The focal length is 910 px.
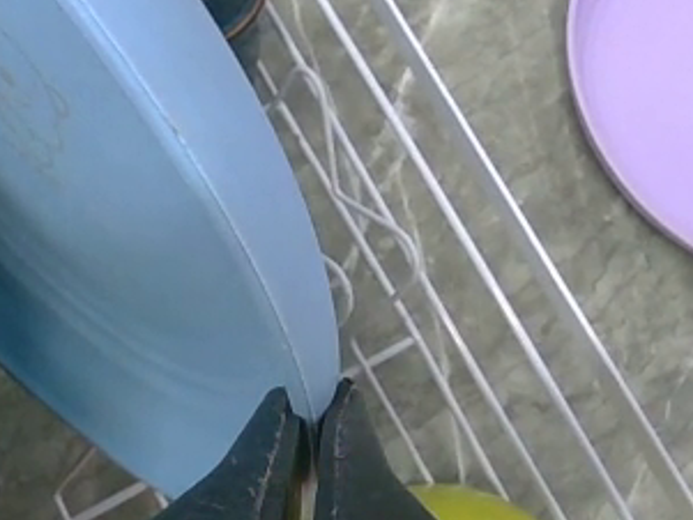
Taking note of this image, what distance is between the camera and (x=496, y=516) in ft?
0.97

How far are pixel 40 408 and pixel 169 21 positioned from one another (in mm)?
264

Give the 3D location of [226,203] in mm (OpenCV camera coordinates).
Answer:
(-14, -7, 108)

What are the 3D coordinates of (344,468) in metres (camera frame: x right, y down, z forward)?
(0.000, 0.025, 0.107)

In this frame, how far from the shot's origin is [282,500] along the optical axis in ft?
0.32

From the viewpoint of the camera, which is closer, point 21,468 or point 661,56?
point 21,468

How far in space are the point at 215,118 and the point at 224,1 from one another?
7.46 inches

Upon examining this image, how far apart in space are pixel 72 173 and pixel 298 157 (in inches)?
8.88

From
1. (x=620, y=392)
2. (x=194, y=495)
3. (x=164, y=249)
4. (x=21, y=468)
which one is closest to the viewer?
(x=194, y=495)

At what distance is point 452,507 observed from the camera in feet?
0.98

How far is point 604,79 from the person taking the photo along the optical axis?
0.41 meters

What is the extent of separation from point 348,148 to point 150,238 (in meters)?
0.23

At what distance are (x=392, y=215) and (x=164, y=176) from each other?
0.786 feet

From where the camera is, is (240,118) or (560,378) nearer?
(240,118)

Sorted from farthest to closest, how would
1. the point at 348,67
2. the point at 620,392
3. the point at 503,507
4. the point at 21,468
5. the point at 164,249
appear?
the point at 348,67 → the point at 620,392 → the point at 21,468 → the point at 503,507 → the point at 164,249

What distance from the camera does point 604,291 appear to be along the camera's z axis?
38.6 centimetres

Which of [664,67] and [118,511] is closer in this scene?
[118,511]

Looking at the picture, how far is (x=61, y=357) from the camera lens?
0.656 feet

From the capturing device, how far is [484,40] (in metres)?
0.41

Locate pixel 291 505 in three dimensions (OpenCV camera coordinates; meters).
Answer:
(-0.006, 0.026, 0.095)

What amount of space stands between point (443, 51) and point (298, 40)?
0.213ft

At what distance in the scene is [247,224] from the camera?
0.370 feet

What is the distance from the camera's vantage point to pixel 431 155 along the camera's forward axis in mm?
393
